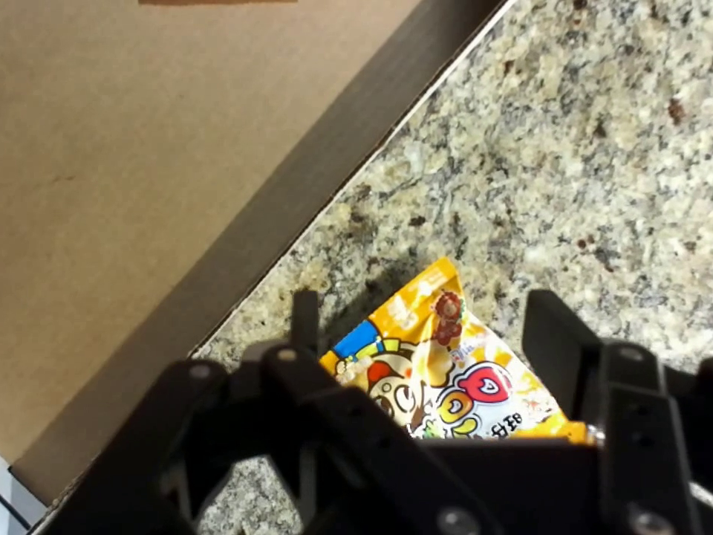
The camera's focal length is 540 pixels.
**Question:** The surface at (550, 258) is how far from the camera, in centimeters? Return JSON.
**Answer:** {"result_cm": 28}

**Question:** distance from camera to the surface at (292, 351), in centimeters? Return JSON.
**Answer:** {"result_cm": 12}

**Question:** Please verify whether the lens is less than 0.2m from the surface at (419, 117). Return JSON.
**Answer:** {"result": false}

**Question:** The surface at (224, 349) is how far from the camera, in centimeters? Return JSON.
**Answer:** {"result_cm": 29}

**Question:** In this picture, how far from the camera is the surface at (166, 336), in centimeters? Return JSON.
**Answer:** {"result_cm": 30}

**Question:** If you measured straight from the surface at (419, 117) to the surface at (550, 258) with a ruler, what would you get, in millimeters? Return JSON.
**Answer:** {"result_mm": 98}

